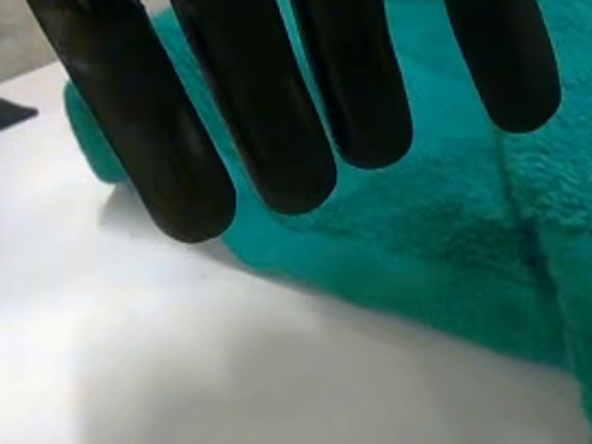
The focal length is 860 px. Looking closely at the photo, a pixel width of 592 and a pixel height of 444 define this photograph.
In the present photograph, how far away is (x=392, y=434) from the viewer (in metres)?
0.155

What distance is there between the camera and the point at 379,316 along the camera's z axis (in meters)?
0.188

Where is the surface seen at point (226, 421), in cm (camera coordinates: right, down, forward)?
(-1.4, 4.0, 17.6)

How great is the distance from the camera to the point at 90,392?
20.2cm

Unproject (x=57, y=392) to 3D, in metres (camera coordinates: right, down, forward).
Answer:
(-0.053, 0.039, 0.206)

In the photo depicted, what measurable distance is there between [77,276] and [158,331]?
0.053 meters

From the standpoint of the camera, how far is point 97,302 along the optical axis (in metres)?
0.240

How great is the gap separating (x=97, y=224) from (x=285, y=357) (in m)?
0.128

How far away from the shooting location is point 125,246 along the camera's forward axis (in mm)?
270

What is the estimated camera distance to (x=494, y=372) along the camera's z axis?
15.8 centimetres

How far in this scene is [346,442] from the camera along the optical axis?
6.18 inches

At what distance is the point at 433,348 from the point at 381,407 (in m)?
0.017

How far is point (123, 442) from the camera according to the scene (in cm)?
18.1

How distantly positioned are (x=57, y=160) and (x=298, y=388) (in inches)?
8.94

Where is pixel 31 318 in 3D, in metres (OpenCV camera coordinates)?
(-0.069, 0.026, 0.244)

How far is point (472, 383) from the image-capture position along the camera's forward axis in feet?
0.514
